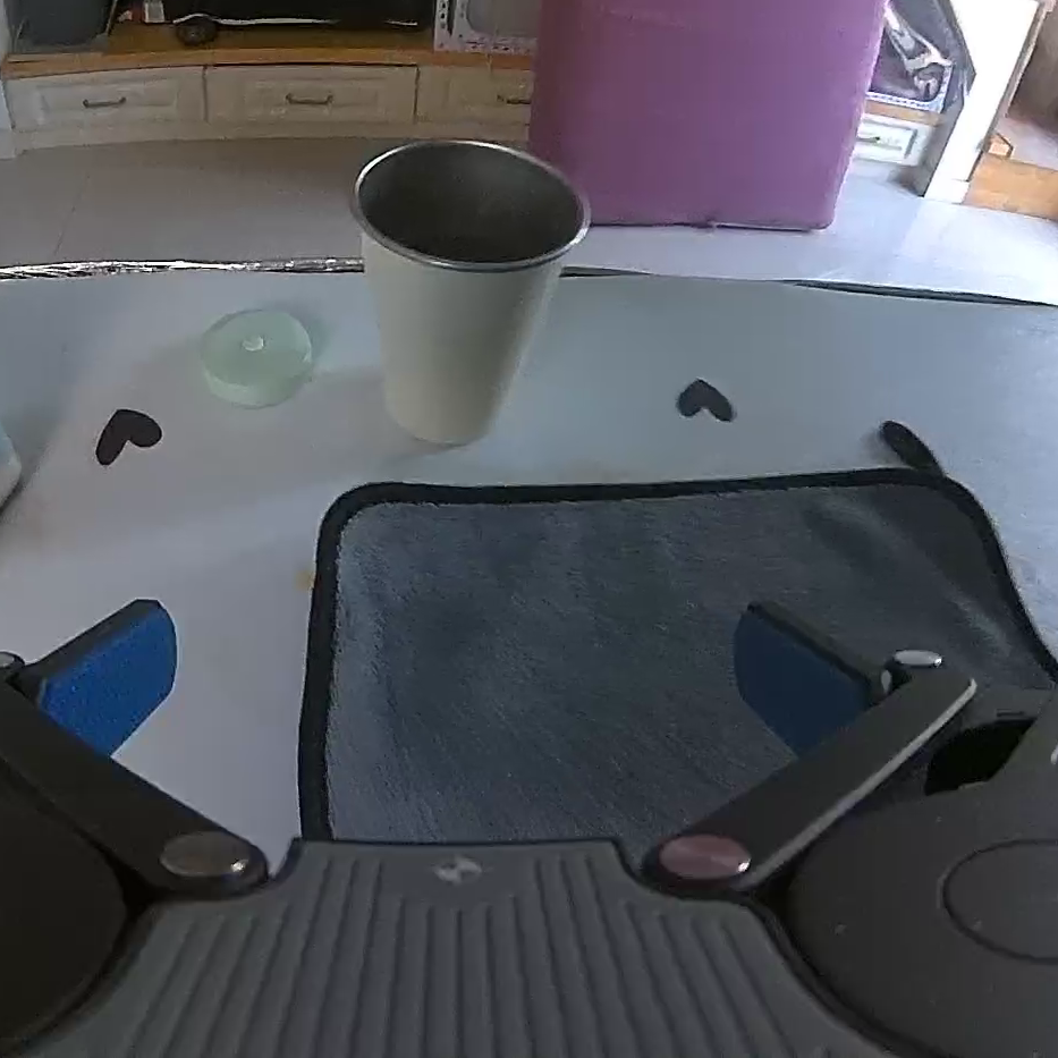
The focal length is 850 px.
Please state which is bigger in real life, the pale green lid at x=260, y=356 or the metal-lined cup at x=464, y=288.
The metal-lined cup.
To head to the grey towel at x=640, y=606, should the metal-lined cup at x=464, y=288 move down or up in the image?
Down.
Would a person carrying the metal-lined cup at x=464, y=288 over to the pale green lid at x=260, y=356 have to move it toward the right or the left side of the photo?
Left.
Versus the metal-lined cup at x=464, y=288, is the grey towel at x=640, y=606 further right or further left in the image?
Right.
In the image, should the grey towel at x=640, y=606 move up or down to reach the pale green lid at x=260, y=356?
Up.
